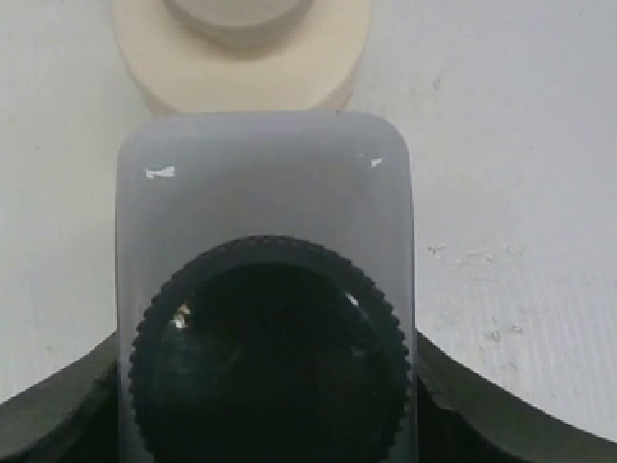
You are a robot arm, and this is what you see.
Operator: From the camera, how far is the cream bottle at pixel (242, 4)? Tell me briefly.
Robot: Looks like 0.142 m.
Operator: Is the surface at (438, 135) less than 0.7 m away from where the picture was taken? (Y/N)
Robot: Y
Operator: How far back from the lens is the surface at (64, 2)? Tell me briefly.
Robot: About 0.299 m from the camera.
